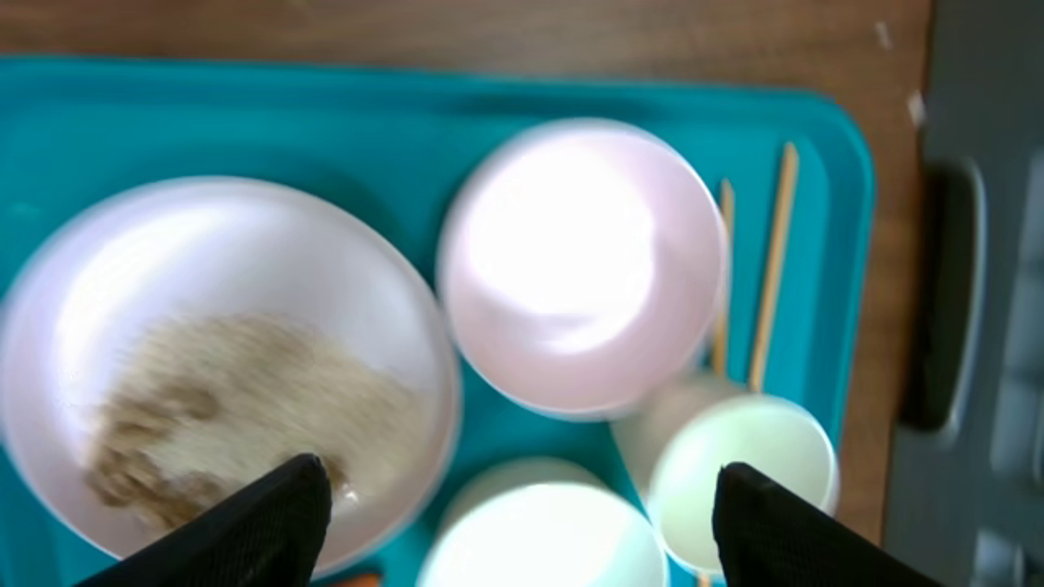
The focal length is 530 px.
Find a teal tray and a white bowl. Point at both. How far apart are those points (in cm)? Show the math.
Teal tray: at (371, 137), depth ≈ 23.3 cm
White bowl: at (584, 243), depth ≈ 25.4 cm
Offset in the image plane ≈ 10.6 cm
Depth offset = 25.4 − 23.3 = 2.1 cm
Straight-line distance = √(offset in the image plane² + depth offset²) = √(10.6² + 2.1²) = 10.8 cm
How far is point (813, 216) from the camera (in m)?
0.277
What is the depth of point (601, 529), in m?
0.276
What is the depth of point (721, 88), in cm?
24.3
